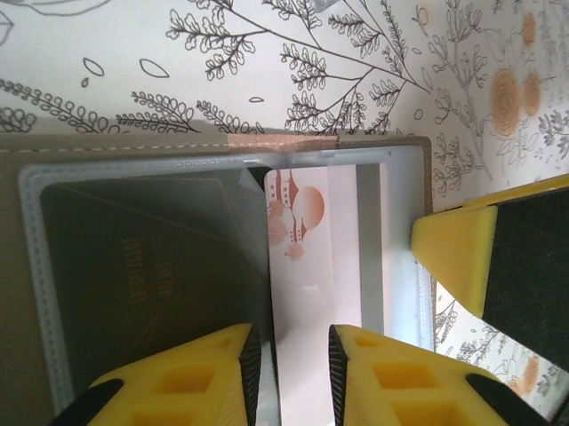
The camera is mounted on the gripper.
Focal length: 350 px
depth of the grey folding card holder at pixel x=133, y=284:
8.2cm
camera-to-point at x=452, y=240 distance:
11.5cm
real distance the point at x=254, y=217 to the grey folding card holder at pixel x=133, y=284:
3.7cm
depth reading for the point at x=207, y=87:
9.2cm
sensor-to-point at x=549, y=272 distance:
9.4cm
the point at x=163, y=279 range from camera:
8.7cm
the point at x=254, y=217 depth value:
10.2cm
